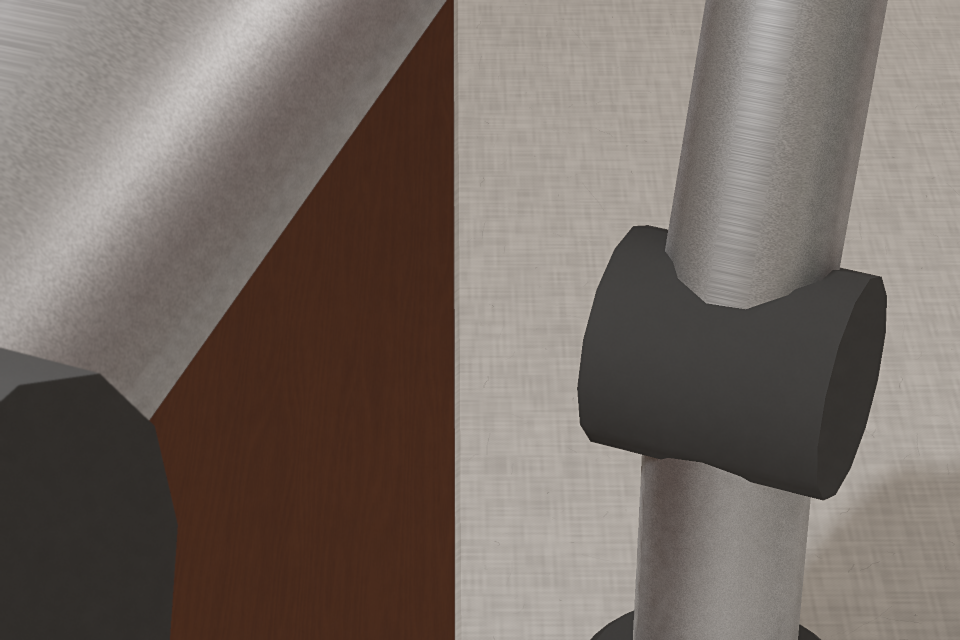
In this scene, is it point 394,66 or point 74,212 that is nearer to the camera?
point 74,212

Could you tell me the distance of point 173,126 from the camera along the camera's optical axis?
0.973 ft

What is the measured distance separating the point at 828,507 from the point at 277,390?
4.456 ft

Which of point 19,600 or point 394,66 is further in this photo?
point 394,66

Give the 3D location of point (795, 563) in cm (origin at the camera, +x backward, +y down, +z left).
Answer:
(-77.9, 7.3, -9.4)

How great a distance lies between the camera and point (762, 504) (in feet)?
2.482

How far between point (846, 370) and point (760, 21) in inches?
3.99

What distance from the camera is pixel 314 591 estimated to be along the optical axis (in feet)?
6.684

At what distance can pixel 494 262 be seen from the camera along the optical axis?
1.105m

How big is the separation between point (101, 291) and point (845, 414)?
48.8 centimetres

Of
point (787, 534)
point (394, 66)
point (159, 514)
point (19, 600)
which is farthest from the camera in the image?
point (787, 534)

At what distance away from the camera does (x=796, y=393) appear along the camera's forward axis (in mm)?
718

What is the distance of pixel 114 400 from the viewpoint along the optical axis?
254mm

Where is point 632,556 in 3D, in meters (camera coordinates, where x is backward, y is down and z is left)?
(-0.930, 0.084, -0.054)

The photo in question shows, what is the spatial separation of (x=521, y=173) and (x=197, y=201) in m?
0.878

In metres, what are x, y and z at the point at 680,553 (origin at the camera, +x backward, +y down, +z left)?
(-0.770, 0.069, -0.059)

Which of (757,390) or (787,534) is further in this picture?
(787,534)

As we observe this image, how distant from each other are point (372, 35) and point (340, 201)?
2.237 m

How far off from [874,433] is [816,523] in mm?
65

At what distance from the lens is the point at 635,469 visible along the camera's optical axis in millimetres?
976

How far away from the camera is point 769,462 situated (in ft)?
2.403

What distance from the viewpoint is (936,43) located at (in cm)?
129.0

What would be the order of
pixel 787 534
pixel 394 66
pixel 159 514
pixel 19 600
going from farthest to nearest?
1. pixel 787 534
2. pixel 394 66
3. pixel 159 514
4. pixel 19 600
